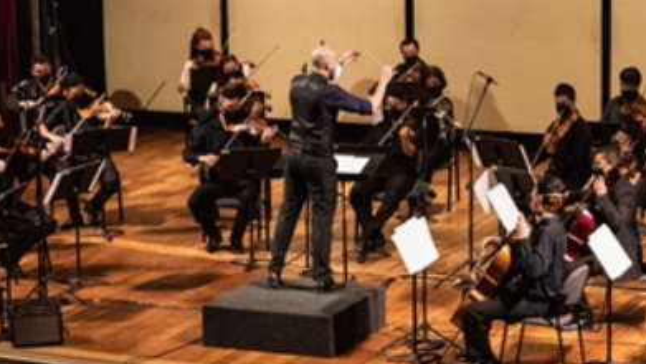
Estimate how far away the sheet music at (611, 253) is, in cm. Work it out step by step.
Endpoints: (594, 229), (625, 276)
Actual size ~ 28.3 cm
Apparent size = sqrt((625 - 594)**2 + (276 - 229)**2) = 56 px
Focal length ~ 2120 px
Distance = focal length * actual size / apparent size = 2120 * 28.3 / 56 = 1071.4 cm
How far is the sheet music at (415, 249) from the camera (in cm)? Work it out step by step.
Endpoints: (405, 220), (426, 271)
Actual size ~ 27.8 cm
Apparent size = sqrt((426 - 405)**2 + (271 - 220)**2) = 55 px
Distance = focal length * actual size / apparent size = 2120 * 27.8 / 55 = 1071.6 cm
